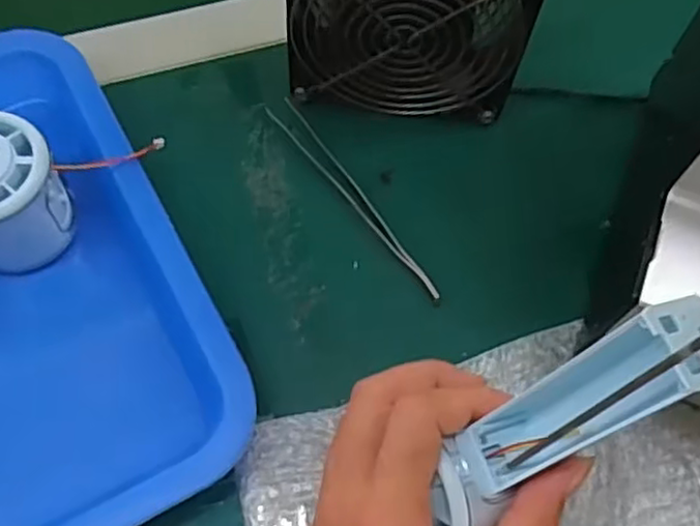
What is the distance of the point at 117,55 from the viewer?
1.631ft

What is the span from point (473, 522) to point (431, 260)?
147mm

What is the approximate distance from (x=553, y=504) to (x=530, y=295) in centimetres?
12.8

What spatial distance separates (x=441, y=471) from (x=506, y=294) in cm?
12.8

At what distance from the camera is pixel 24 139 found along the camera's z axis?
1.070 feet

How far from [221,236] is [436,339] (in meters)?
0.121

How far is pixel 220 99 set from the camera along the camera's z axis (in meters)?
0.412

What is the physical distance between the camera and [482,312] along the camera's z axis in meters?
0.362

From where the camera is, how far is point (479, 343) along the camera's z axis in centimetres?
35.4

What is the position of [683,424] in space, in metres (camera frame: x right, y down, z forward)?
(0.156, 0.075, 0.340)

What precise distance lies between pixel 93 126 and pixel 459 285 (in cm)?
20.0

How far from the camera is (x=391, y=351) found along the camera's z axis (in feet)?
1.164

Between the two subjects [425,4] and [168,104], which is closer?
[425,4]

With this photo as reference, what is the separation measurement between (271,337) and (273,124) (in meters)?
0.124

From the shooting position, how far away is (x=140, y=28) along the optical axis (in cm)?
49.7

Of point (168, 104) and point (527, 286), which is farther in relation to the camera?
point (168, 104)

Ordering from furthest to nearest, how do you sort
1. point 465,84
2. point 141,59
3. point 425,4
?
point 141,59 > point 465,84 > point 425,4

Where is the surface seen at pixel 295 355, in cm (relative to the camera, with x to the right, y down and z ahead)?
(-2.6, 4.5, 35.1)

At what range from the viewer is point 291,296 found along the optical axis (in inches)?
14.33

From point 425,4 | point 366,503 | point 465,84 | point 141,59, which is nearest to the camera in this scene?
point 366,503

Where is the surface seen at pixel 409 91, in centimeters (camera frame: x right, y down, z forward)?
(3.2, -9.3, 39.5)

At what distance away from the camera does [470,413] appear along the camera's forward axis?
0.269 meters

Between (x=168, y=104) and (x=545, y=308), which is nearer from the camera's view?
(x=545, y=308)
